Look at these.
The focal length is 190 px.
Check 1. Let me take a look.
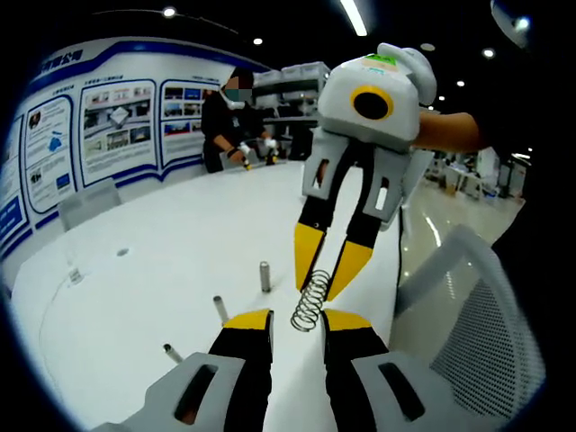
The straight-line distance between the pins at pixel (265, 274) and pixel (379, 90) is 27 cm.
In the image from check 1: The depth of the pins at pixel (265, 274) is 28 cm.
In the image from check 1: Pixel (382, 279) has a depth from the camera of 32 cm.
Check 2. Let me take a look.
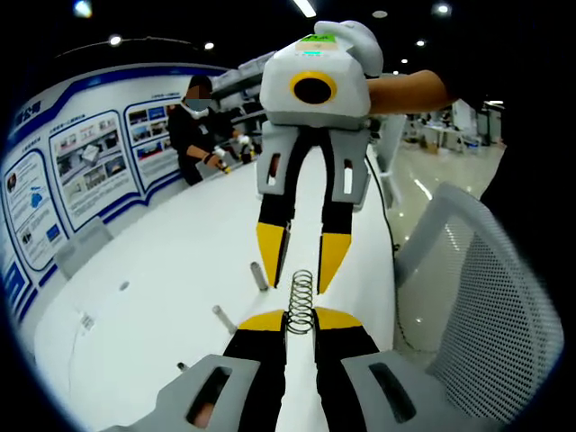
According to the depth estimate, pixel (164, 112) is 173 cm from the camera.
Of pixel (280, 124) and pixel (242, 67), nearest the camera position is pixel (280, 124).
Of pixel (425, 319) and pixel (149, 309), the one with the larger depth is pixel (149, 309).
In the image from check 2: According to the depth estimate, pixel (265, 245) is 14 cm from the camera.
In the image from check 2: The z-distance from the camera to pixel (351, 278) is 29 cm.
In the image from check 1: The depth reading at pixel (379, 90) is 8 cm.
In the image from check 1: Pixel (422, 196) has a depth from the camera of 329 cm.
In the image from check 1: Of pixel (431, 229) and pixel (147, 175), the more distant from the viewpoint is pixel (431, 229).
